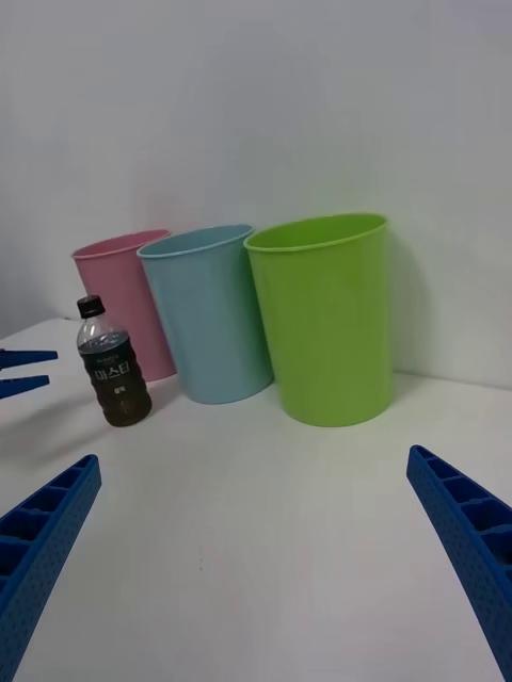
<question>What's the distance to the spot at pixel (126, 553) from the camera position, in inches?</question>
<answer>roughly 15.4 inches</answer>
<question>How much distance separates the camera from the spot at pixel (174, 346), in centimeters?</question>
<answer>roughly 58.5 centimeters</answer>
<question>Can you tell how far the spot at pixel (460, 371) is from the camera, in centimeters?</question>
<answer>roughly 52.8 centimeters</answer>
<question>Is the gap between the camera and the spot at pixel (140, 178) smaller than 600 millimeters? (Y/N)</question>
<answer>N</answer>
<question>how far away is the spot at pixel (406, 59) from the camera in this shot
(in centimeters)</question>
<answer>roughly 41.7 centimeters</answer>
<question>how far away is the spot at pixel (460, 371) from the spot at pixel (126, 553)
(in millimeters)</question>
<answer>roughly 437 millimeters</answer>
